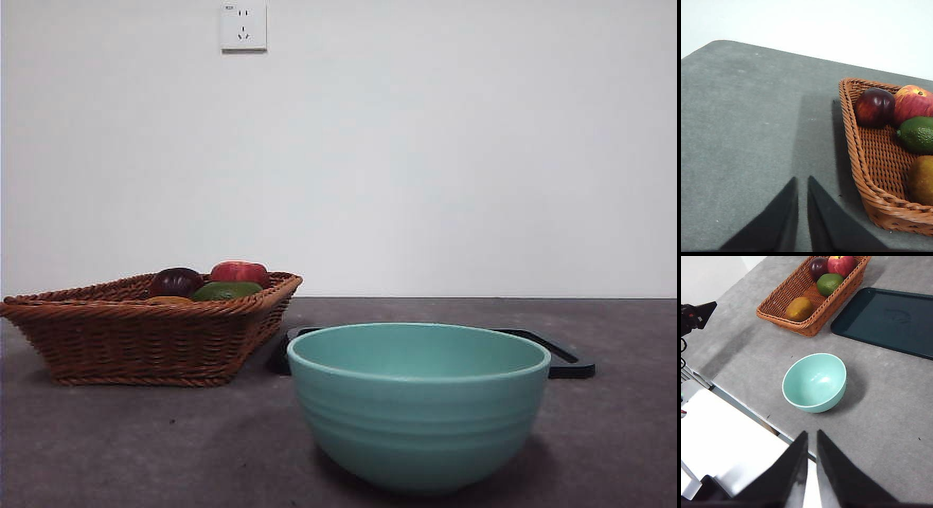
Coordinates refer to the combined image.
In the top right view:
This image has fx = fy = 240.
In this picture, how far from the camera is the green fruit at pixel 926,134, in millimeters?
approx. 330 mm
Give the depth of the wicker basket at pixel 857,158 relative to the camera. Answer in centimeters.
approx. 24.4 cm
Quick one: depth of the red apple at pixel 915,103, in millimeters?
approx. 367 mm
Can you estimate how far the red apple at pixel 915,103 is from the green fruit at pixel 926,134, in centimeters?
approx. 6.0 cm
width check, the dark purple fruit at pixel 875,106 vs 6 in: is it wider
no
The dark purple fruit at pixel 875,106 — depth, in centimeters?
approx. 36.5 cm
